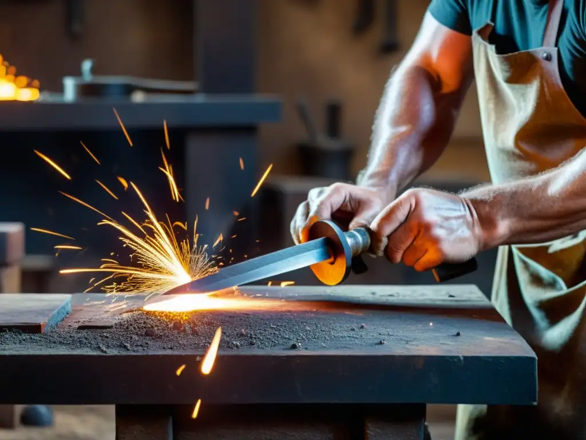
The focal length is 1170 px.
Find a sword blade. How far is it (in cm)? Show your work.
Position in the image: (259, 267)
Endpoints: (164, 294), (328, 248)
Size in pixels = √((328 − 164)² + (294 − 248)²) = 170 px
True size ≈ 19.0 cm
Distance from the camera = focal length × true size ÷ size in pixels = 1170 × 19.0 ÷ 170 = 130.8 cm
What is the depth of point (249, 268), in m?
1.289
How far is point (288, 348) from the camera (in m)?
1.198
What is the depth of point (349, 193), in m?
1.471
